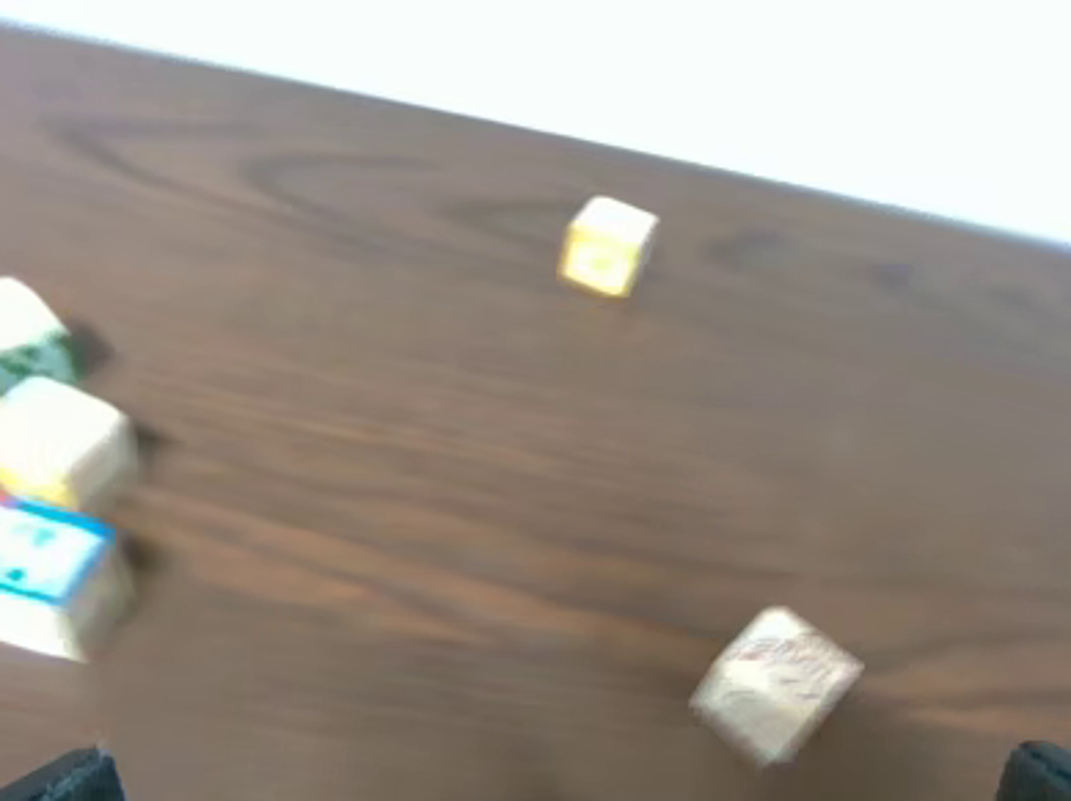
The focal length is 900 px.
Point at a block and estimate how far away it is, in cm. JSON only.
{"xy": [786, 673], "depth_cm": 26.3}
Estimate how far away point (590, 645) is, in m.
0.293
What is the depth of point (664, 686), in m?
0.288
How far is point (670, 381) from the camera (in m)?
0.391
